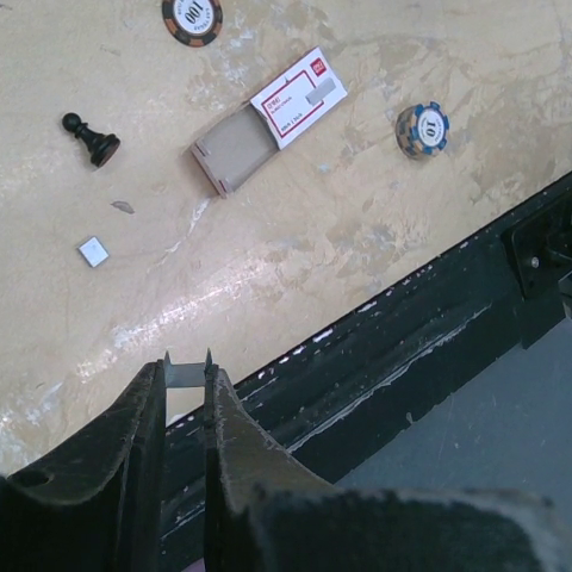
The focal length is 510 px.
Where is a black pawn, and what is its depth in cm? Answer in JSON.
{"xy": [101, 143], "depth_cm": 28.7}
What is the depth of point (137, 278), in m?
0.319
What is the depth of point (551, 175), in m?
0.477
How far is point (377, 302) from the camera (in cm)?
39.7
